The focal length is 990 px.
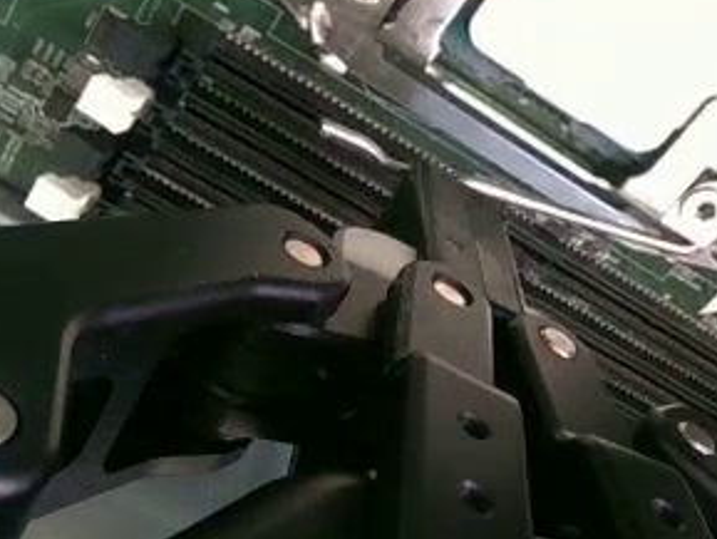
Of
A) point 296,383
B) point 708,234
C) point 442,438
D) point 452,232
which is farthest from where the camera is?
point 708,234

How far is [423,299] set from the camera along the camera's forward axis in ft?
0.39

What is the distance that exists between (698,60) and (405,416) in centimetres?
9.3

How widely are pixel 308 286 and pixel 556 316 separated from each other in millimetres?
90

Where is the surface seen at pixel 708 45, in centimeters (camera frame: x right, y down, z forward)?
(5.5, -3.5, 15.4)

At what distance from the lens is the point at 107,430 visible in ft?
0.33

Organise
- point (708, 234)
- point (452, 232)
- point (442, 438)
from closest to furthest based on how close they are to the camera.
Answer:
point (442, 438) < point (452, 232) < point (708, 234)

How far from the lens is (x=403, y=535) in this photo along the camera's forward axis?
0.251 ft

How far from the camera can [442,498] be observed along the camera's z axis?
3.26 inches

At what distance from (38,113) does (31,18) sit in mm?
17

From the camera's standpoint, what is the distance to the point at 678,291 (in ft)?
0.61

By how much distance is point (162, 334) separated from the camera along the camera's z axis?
9.7 cm

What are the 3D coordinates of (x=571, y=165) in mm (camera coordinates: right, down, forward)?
(37, -18, 168)

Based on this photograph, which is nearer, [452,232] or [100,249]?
[100,249]

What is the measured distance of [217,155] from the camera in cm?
17.2

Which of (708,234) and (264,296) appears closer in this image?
(264,296)

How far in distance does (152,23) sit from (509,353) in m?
0.08

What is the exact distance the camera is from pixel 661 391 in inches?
7.72

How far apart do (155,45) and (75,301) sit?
6.9 cm

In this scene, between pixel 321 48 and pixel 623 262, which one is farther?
pixel 623 262

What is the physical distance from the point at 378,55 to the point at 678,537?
0.10 m

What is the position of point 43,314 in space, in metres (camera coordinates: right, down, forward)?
(-0.027, 0.004, 0.086)

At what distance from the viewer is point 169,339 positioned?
9.9 centimetres
